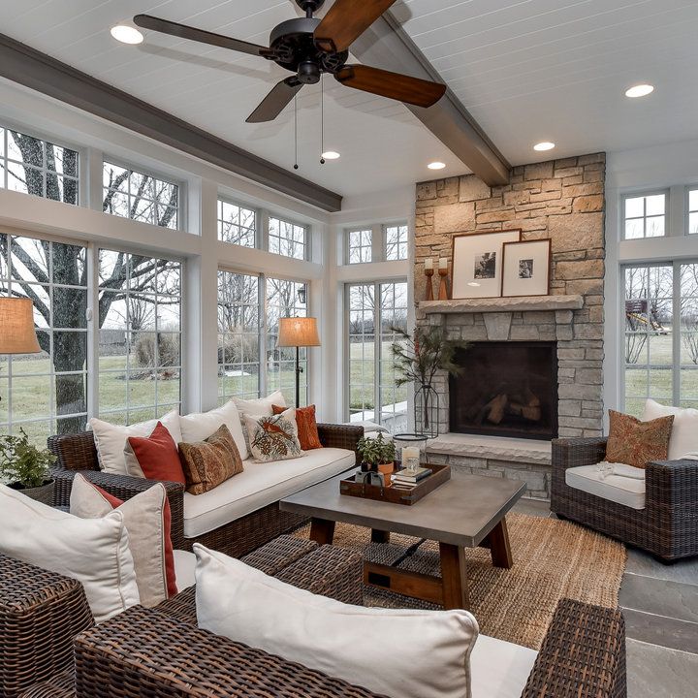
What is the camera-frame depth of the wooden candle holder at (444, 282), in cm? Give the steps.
Opposite edges: (443, 269), (443, 300)
Actual span across the view ≈ 30.9 cm
Span in pixels = 300 − 269 = 31 px
Focal length ≈ 530 px
Depth = focal length × actual span ÷ span in pixels = 530 × 30.9 ÷ 31 = 528.3 cm
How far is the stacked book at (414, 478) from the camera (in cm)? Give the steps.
Opposite edges: (391, 479), (431, 474)
Actual span across the view ≈ 22.6 cm
Span in pixels = √((431 − 391)² + (479 − 474)²) = 40 px
Depth = focal length × actual span ÷ span in pixels = 530 × 22.6 ÷ 40 = 299.4 cm
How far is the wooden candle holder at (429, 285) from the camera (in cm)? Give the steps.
Opposite edges: (429, 269), (429, 301)
Actual span across the view ≈ 31.5 cm
Span in pixels = 301 − 269 = 32 px
Depth = focal length × actual span ÷ span in pixels = 530 × 31.5 ÷ 32 = 521.7 cm
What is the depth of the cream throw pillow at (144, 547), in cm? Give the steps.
Opposite edges: (150, 486), (150, 606)
Actual span across the view ≈ 34.7 cm
Span in pixels = 606 − 486 = 120 px
Depth = focal length × actual span ÷ span in pixels = 530 × 34.7 ÷ 120 = 153.3 cm
